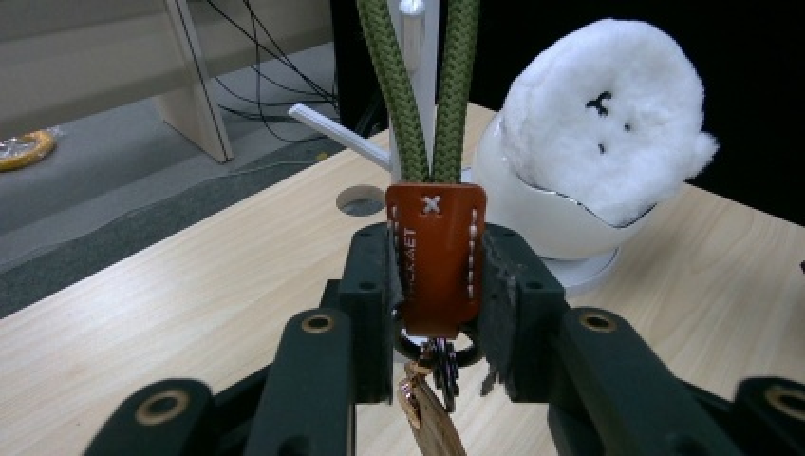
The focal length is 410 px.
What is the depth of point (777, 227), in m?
0.372
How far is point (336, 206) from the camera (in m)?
0.395
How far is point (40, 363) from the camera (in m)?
0.269
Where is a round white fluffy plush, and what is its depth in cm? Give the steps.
Pixel: (608, 143)
Edge pixels: (555, 45), (658, 200)
Size in the image = √((658 − 555)² + (200 − 45)²) = 186 px
True size ≈ 12.5 cm
Distance from the camera = focal length × true size ÷ size in the image = 410 × 12.5 ÷ 186 = 27.6 cm
